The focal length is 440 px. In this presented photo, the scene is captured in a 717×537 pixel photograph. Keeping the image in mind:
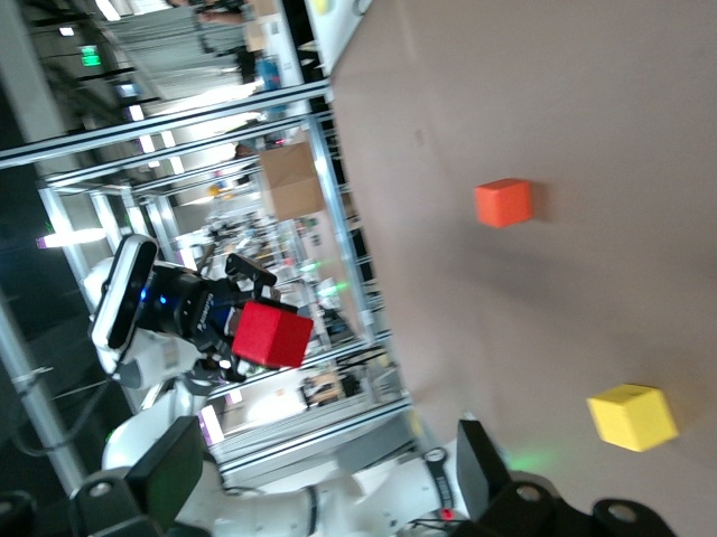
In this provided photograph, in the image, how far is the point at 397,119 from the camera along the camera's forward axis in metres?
0.903

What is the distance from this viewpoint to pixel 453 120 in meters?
0.678

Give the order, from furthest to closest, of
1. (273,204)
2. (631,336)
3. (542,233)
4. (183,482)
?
(273,204)
(542,233)
(631,336)
(183,482)

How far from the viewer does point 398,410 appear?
1704mm

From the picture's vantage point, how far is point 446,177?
761mm

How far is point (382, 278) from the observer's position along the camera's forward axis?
57.52 inches

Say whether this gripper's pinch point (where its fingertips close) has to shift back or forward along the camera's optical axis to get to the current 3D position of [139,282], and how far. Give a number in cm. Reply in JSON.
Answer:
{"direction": "forward", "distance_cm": 23.3}

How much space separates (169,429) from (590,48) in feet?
1.470

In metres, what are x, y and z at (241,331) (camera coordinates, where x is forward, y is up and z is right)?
(0.374, -0.053, -0.103)

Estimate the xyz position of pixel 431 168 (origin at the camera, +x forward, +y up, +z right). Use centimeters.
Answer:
(80.8, 19.0, 13.1)

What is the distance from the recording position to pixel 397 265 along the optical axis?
124.4 cm

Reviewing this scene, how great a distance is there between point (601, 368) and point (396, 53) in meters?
0.641

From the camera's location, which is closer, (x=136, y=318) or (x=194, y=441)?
(x=194, y=441)

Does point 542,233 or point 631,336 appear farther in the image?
point 542,233

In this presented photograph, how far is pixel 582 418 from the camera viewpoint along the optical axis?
582 mm

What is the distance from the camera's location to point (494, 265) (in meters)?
0.689

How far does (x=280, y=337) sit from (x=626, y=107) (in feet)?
1.178

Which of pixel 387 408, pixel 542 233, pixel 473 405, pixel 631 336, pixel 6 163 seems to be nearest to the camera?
pixel 631 336

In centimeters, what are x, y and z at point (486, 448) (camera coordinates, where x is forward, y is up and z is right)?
(12.6, -5.2, 3.7)

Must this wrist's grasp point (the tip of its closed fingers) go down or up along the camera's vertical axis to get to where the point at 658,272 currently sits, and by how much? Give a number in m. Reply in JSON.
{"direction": "up", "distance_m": 0.058}

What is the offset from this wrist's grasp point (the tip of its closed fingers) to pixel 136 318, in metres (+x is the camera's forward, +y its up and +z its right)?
(0.236, 0.015, -0.198)

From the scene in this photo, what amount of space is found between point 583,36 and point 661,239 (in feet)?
0.653

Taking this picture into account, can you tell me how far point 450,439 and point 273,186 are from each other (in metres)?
1.446

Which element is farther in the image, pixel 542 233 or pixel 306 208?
pixel 306 208

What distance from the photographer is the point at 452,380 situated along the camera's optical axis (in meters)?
1.078

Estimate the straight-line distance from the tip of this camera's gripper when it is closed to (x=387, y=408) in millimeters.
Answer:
1630

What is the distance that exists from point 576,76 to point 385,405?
150.4 cm
